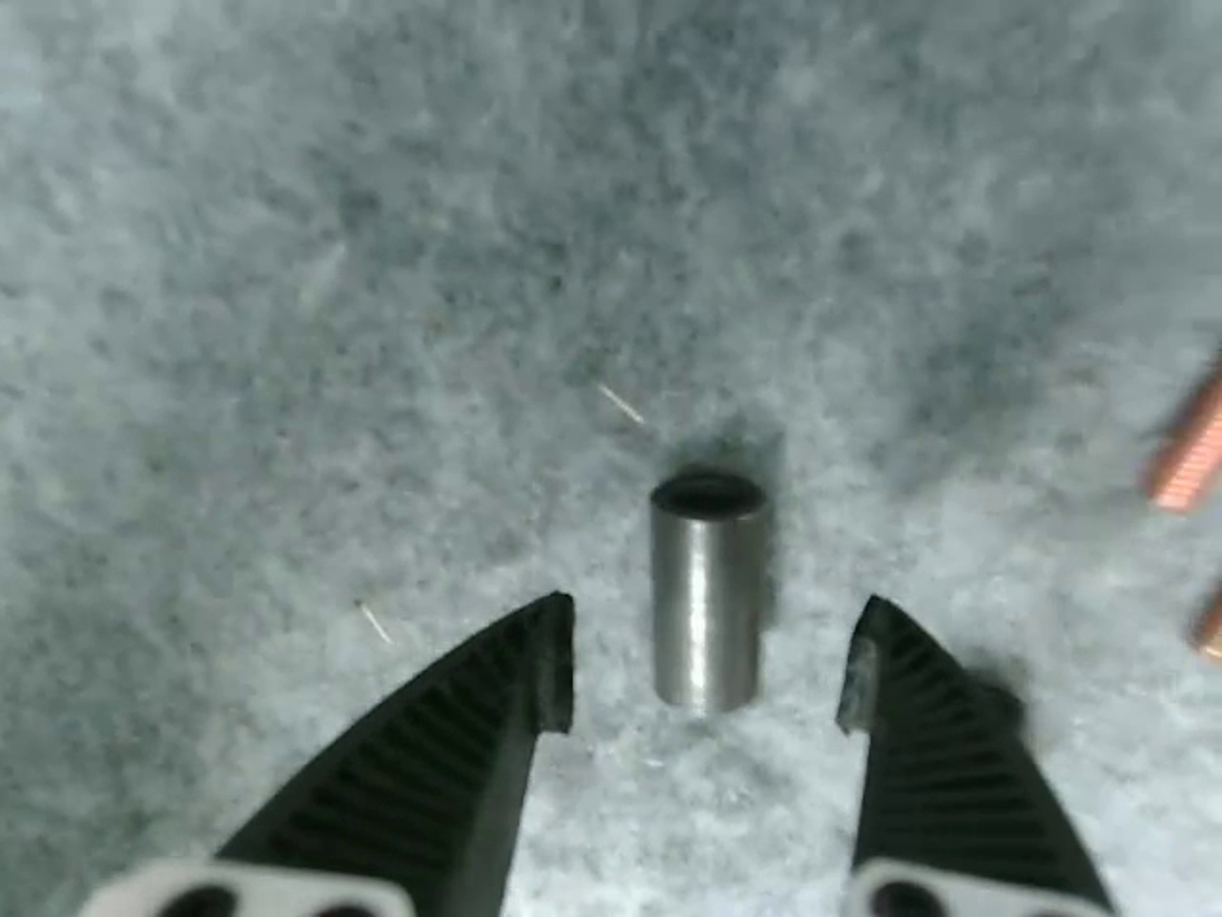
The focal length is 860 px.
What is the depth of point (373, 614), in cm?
13.9
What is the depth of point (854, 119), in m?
0.12
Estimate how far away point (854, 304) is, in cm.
13.1
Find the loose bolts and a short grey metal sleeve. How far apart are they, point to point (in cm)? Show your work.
Loose bolts: pixel (1188, 449), depth: about 13.8 cm
Short grey metal sleeve: pixel (709, 589), depth: about 12.9 cm
Gap in the image plane: about 8.0 cm
Depth gap = 13.8 - 12.9 = 0.9 cm
Straight-line distance = sqrt(gap in the image plane^2 + depth gap^2) = sqrt(8.0^2 + 0.9^2) = 8.1 cm
